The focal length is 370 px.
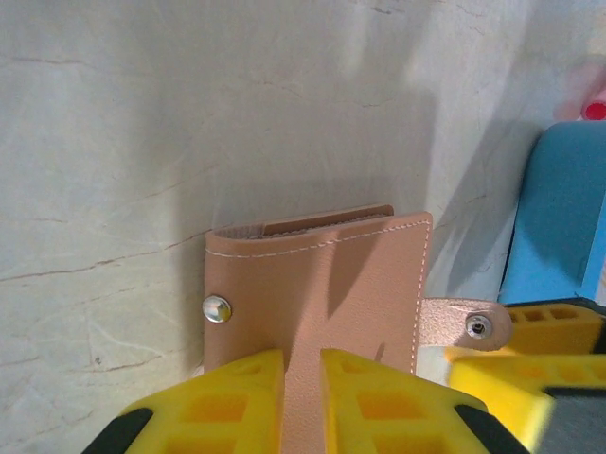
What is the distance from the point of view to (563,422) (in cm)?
12.1

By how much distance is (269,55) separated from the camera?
3.37 inches

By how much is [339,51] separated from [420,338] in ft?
0.340

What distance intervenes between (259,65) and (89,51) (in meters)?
0.036

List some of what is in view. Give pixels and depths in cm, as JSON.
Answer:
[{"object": "leather", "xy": [317, 284], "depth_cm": 9.1}, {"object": "blue tray", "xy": [559, 218], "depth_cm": 22.5}]

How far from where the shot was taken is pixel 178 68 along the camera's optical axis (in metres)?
0.072

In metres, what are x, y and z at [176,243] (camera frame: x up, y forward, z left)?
(-0.003, 0.079, 0.026)

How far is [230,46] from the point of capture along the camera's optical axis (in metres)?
0.078

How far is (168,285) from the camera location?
80mm

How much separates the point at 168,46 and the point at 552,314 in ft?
0.623

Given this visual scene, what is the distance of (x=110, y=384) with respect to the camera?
7.5 centimetres

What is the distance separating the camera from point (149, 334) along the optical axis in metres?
0.079

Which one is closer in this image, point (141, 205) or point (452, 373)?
point (141, 205)

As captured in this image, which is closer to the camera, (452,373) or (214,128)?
(214,128)

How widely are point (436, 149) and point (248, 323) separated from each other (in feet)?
0.360

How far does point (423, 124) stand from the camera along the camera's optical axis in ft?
0.459

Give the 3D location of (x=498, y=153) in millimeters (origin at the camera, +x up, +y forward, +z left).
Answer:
(41, 201, -110)

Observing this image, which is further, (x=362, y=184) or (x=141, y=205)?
(x=362, y=184)
